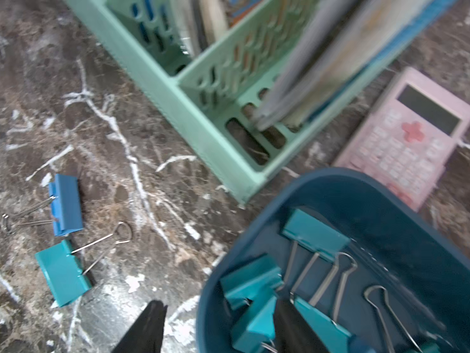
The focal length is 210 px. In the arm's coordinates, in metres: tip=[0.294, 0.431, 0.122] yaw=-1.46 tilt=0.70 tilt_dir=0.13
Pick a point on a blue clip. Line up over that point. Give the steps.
Blue clip: at (242, 283)
Spot straight below the gripper: (219, 281)
Offset right in the picture ≈ 0.019 m
Offset up in the picture ≈ 0.000 m
Picture right, in the arm's axes = (cos(yaw), sin(yaw)) = (cos(-1.46), sin(-1.46)) = (0.111, -0.994)
Picture up, in the arm's axes = (-sin(yaw), cos(yaw)) = (0.994, 0.111)
Move = offset right × picture right + offset up × picture up = 0.019 × (0.111, -0.994) + 0.000 × (0.994, 0.111) = (0.002, -0.019) m
New position = tip + move = (0.294, 0.431) + (0.002, -0.019) = (0.296, 0.412) m
Length of the move = √(0.002² + (-0.019)²) = 0.019 m
Lined up to begin with (within 0.02 m)? 0.019 < 0.02, so yes
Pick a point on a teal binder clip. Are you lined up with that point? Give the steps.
Teal binder clip: at (69, 283)
Spot straight below the gripper: (219, 281)
Offset right in the picture ≈ -0.134 m
Offset up in the picture ≈ -0.003 m
Picture right, in the arm's axes = (cos(yaw), sin(yaw)) = (cos(-1.46), sin(-1.46)) = (0.111, -0.994)
Picture up, in the arm's axes = (-sin(yaw), cos(yaw)) = (0.994, 0.111)
Move = offset right × picture right + offset up × picture up = -0.134 × (0.111, -0.994) + (-0.003) × (0.994, 0.111) = (-0.018, 0.133) m
New position = tip + move = (0.294, 0.431) + (-0.018, 0.133) = (0.276, 0.564) m
Length of the move = √((-0.018)² + 0.133²) = 0.134 m
Lined up (within 0.02 m)? 0.134 ≥ 0.02, so no
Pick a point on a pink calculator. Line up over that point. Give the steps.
Pink calculator: at (418, 121)
Spot straight below the gripper: (219, 281)
Offset right in the picture ≈ 0.193 m
Offset up in the picture ≈ 0.139 m
Picture right, in the arm's axes = (cos(yaw), sin(yaw)) = (cos(-1.46), sin(-1.46)) = (0.111, -0.994)
Picture up, in the arm's axes = (-sin(yaw), cos(yaw)) = (0.994, 0.111)
Move = offset right × picture right + offset up × picture up = 0.193 × (0.111, -0.994) + 0.139 × (0.994, 0.111) = (0.160, -0.176) m
New position = tip + move = (0.294, 0.431) + (0.160, -0.176) = (0.454, 0.255) m
Length of the move = √(0.160² + (-0.176)²) = 0.238 m
Lined up to begin with (within 0.02 m)? 0.238 ≥ 0.02, so no
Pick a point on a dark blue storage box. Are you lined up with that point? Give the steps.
Dark blue storage box: at (452, 306)
Spot straight below the gripper: (219, 281)
Offset right in the picture ≈ 0.185 m
Offset up in the picture ≈ -0.014 m
Picture right, in the arm's axes = (cos(yaw), sin(yaw)) = (cos(-1.46), sin(-1.46)) = (0.111, -0.994)
Picture up, in the arm's axes = (-sin(yaw), cos(yaw)) = (0.994, 0.111)
Move = offset right × picture right + offset up × picture up = 0.185 × (0.111, -0.994) + (-0.014) × (0.994, 0.111) = (0.007, -0.185) m
New position = tip + move = (0.294, 0.431) + (0.007, -0.185) = (0.301, 0.246) m
Length of the move = √(0.007² + (-0.185)²) = 0.185 m
Lined up (within 0.02 m)? 0.185 ≥ 0.02, so no
